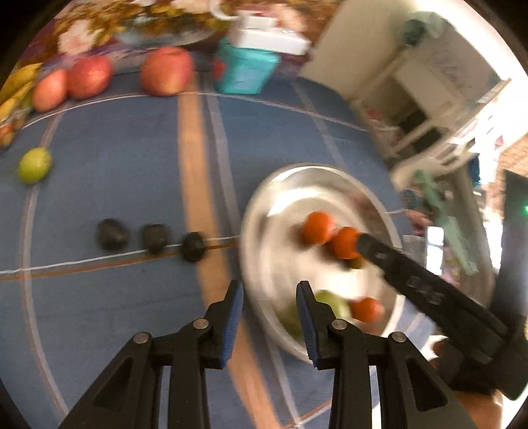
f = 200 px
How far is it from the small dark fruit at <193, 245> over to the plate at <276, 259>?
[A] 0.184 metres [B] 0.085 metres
B
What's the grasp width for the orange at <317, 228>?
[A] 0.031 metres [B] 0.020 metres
A
